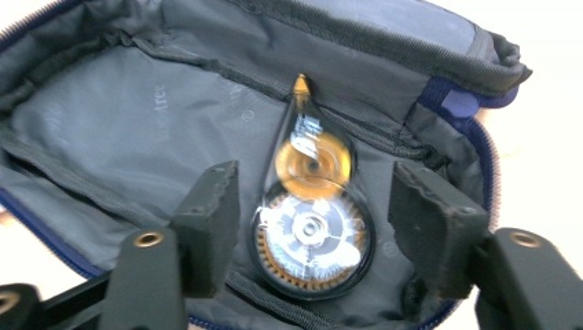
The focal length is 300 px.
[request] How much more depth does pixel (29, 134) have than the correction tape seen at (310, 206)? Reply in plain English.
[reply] 0.037 m more distance.
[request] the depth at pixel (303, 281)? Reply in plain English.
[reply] That's 0.097 m.
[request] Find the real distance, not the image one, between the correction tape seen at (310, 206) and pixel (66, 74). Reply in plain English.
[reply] Somewhere around 0.153 m.
